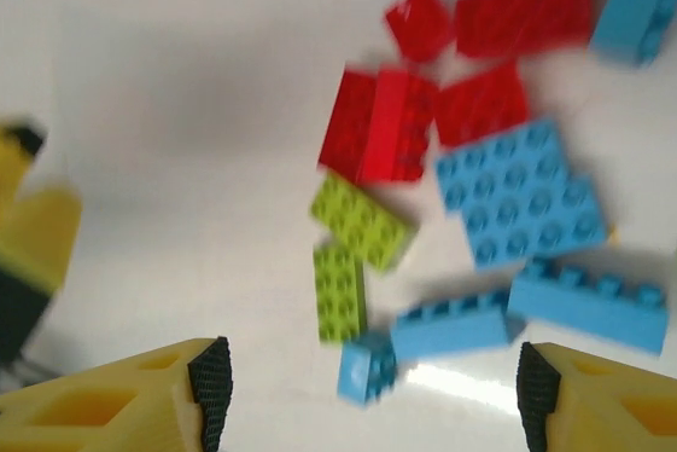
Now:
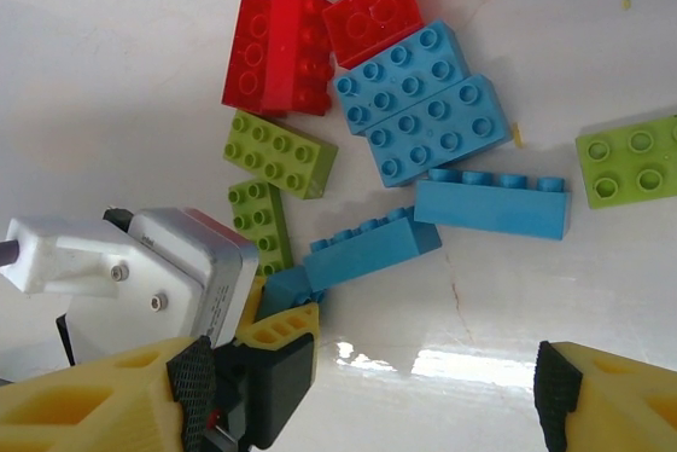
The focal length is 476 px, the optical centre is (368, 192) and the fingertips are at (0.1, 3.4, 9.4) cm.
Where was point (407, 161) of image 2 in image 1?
[502, 248]
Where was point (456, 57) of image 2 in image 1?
[562, 156]
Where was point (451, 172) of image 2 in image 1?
[549, 268]
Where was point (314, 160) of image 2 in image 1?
[396, 234]
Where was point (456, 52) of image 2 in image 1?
[561, 150]
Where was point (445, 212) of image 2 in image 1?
[541, 308]
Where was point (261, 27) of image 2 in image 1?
[364, 100]
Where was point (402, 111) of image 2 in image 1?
[502, 200]
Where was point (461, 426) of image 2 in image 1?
out of view
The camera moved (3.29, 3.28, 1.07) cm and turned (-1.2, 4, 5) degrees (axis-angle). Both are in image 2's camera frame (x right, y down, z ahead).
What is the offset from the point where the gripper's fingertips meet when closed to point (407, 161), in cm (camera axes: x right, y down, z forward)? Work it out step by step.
Match in image 1: (502, 248)
Lens distortion: small
Without the rotation = (502, 248) rotated by (1.2, -4, -5) degrees = (470, 227)
Shift in y = 227 - 161 = 66 px
Pixels from centre = 227 - 192 = 35 px
Depth = (focal length * move down - pixels from centre * move ahead) / shift = (476 * 3.28 - 35 * 1.07) / 66 = (1561.28 - 37.45) / 66 = 1523.83 / 66 = 23.1 cm
Right of the camera = (x - centre x) * depth / focal length = (407 - 368) * 23.1 / 476 = 1.9 cm
Down from the camera = (y - centre y) * depth / focal length = (161 - 192) * 23.1 / 476 = -1.5 cm
From the fingertips = (right, down, depth) - fingertips = (1.9, -1.5, 23.1) - (0.1, 3.4, 9.4) = (1.8, -4.9, 13.7) cm
Between the fingers? no
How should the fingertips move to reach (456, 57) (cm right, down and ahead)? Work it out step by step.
Match in image 1: (562, 156)
Lens distortion: small
Without the rotation = (562, 156) rotated by (1.2, -4, -5) degrees = (520, 132)
Shift in y = 132 - 57 = 75 px
Pixels from centre = 132 - 192 = -60 px
Depth = (focal length * move down - pixels from centre * move ahead) / shift = (476 * 3.28 - (-60) * 1.07) / 75 = (1561.28 - (-64.2)) / 75 = 1625.48 / 75 = 21.7 cm
Right of the camera = (x - centre x) * depth / focal length = (456 - 368) * 21.7 / 476 = 4.0 cm
Down from the camera = (y - centre y) * depth / focal length = (57 - 192) * 21.7 / 476 = -6.2 cm
From the fingertips = (right, down, depth) - fingertips = (4.0, -6.2, 21.7) - (0.1, 3.4, 9.4) = (3.9, -9.6, 12.3) cm
Between the fingers? no
